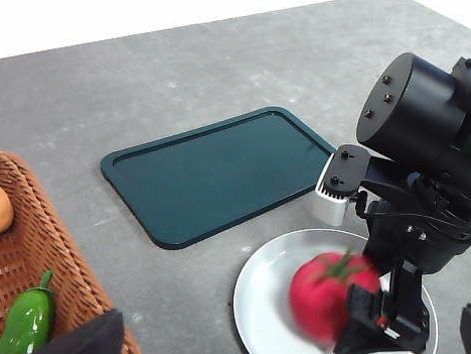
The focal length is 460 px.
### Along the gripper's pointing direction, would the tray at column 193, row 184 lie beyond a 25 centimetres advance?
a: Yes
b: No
a

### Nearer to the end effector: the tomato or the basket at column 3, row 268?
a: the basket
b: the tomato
b

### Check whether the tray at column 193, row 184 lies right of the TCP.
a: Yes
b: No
b

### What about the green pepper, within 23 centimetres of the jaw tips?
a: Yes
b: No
b

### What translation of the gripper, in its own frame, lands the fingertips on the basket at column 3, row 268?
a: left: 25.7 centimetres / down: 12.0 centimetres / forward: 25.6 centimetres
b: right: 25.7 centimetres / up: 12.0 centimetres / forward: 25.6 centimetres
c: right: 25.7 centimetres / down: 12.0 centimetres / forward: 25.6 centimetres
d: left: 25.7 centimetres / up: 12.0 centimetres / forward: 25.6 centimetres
a

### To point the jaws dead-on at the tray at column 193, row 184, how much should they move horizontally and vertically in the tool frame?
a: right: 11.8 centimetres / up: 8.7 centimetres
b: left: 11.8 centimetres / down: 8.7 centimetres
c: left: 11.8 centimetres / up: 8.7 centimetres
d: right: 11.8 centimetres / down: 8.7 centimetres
b

